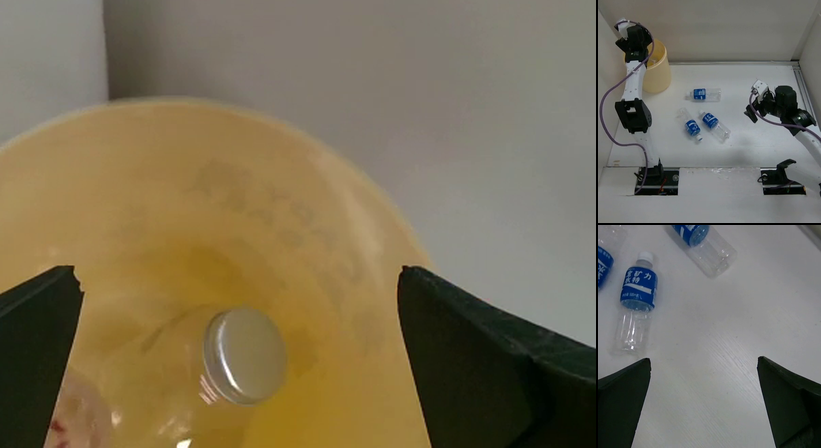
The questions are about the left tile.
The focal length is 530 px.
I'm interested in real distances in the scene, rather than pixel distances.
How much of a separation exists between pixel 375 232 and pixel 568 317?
21.4 cm

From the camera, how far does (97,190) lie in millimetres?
270

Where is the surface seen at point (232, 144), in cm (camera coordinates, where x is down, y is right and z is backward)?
(-4.0, -3.4, -27.0)

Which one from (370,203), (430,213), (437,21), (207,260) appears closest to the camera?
(370,203)

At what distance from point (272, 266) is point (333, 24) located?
6.20 inches

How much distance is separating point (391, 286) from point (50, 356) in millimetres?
181

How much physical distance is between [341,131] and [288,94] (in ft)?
0.15

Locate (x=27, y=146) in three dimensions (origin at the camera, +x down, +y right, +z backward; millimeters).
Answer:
(-31, -108, -203)

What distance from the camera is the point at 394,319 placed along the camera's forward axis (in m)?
0.27

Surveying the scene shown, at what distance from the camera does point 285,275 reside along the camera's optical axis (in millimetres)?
343

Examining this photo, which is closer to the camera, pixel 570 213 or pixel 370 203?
pixel 370 203

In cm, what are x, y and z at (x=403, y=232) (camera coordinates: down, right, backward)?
(0.4, 5.1, -26.3)

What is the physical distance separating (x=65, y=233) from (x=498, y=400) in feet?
0.82

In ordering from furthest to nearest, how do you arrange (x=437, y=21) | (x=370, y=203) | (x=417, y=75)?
1. (x=417, y=75)
2. (x=437, y=21)
3. (x=370, y=203)

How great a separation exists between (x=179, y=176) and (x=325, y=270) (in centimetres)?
9.9

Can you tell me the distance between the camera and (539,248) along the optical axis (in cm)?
37.2

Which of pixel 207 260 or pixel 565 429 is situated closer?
pixel 565 429

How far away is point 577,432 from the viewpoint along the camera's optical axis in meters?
0.07

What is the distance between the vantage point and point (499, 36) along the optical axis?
28.6cm

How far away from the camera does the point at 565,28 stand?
26.8 centimetres

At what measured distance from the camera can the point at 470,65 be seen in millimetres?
306

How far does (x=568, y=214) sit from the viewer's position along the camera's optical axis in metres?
0.34

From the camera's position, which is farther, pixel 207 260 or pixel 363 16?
pixel 207 260
